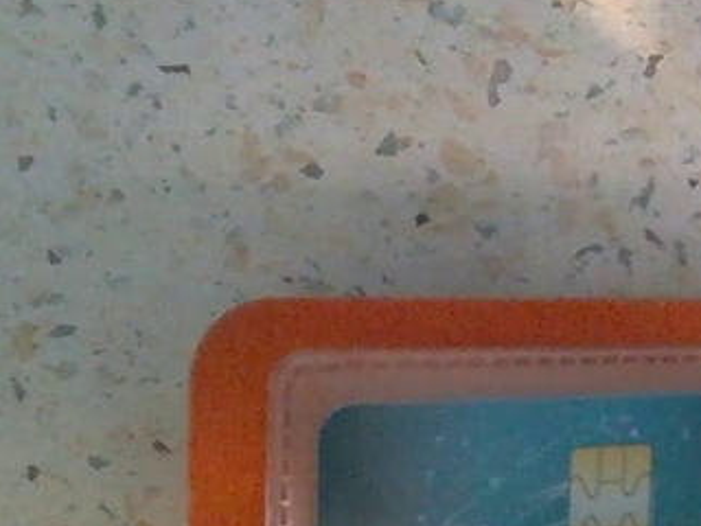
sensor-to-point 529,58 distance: 9.4 centimeters
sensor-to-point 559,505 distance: 7.7 centimeters
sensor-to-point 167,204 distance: 9.6 centimeters
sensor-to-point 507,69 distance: 9.4 centimeters
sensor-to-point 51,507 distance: 9.6 centimeters
